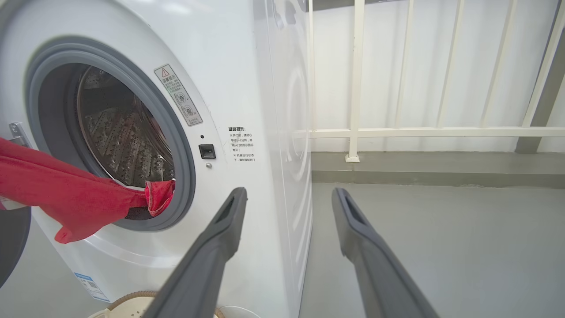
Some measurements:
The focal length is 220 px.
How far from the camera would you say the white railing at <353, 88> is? roughly 103.4 cm
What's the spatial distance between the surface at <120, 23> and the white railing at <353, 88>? roughly 98.3 cm
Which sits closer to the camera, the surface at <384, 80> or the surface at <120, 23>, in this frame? the surface at <120, 23>
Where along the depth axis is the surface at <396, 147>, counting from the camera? roughly 120.8 cm
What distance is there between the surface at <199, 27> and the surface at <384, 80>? roughly 106.6 cm
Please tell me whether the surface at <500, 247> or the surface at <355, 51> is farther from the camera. the surface at <355, 51>
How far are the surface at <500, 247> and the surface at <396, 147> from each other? roughly 68.2 cm
